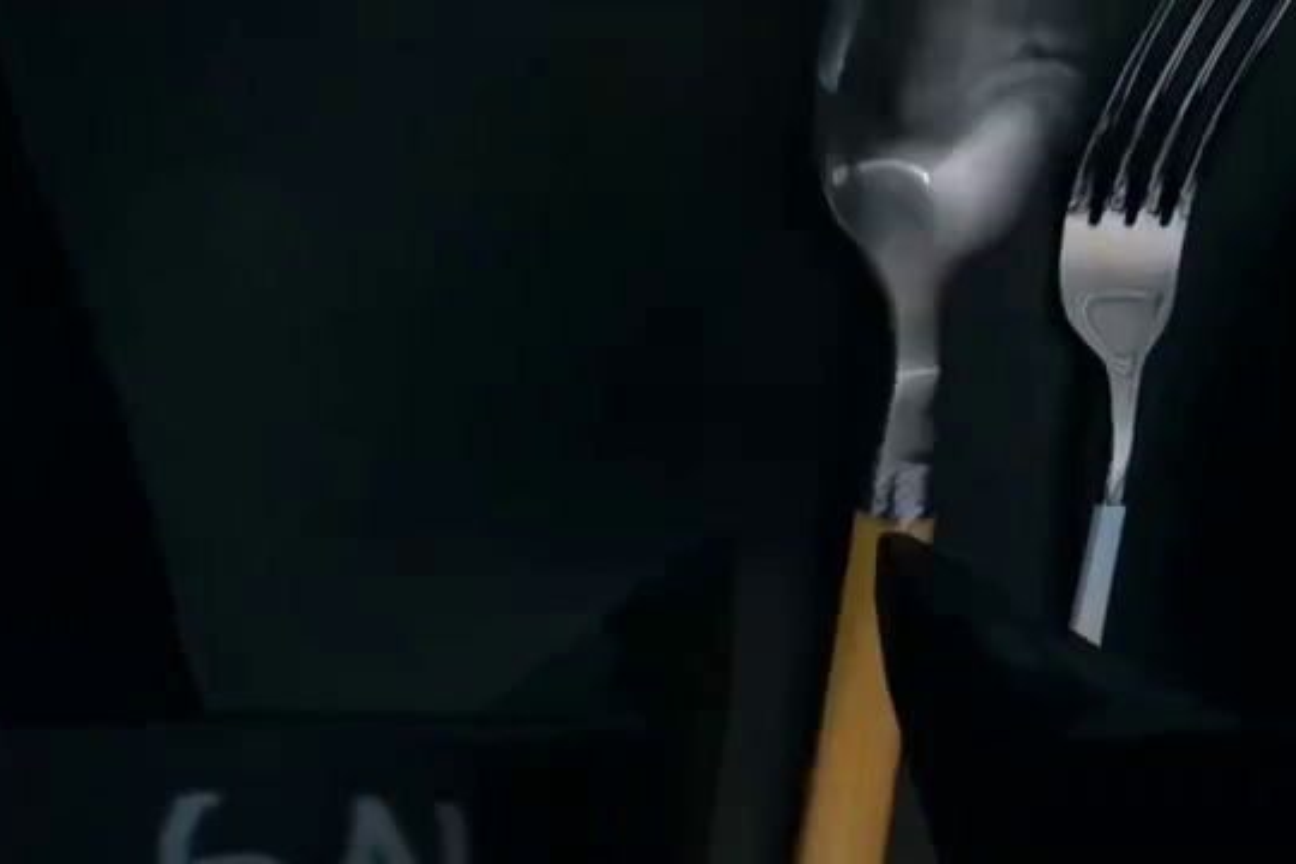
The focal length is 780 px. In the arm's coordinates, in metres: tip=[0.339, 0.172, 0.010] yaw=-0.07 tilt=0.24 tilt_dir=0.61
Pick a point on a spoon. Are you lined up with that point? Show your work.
Spoon: at (918, 166)
Going straight down, the gripper lands at: (783, 527)
Error right in the picture ≈ 0.015 m
Error up in the picture ≈ 0.056 m
Picture right, in the arm's axes = (cos(yaw), sin(yaw)) = (cos(-0.07), sin(-0.07)) = (0.998, -0.070)
Picture up, in the arm's axes = (-sin(yaw), cos(yaw)) = (0.070, 0.998)
Move = error right · picture right + error up · picture up = 0.015 · (0.998, -0.070) + 0.056 · (0.070, 0.998) = (0.019, 0.055) m
Target = tip + move = (0.339, 0.172) + (0.019, 0.055) = (0.358, 0.227) m
Length of the move = √(0.019² + 0.055²) = 0.058 m
Lined up (within 0.02 m)? 0.058 ≥ 0.02, so no
